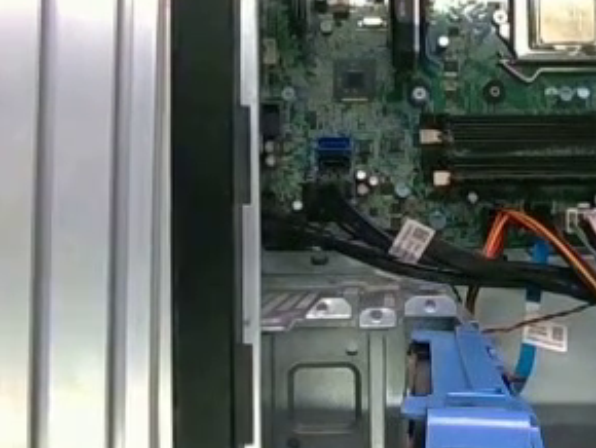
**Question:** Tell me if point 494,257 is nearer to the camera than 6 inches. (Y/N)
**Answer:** N

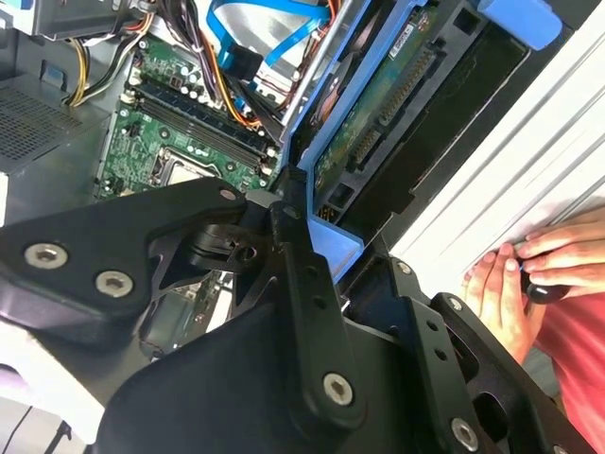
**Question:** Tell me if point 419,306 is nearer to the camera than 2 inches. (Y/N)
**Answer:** N

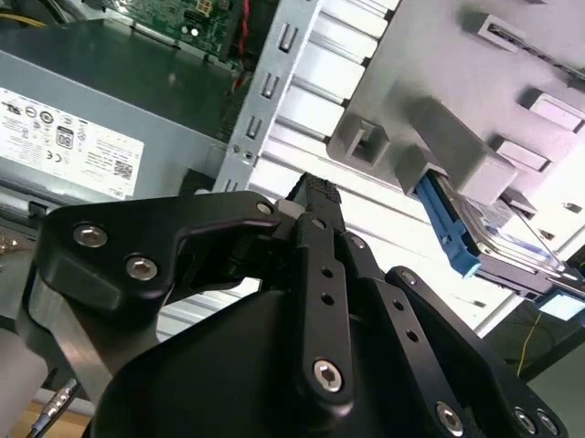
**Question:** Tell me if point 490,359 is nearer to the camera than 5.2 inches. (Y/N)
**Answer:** Y

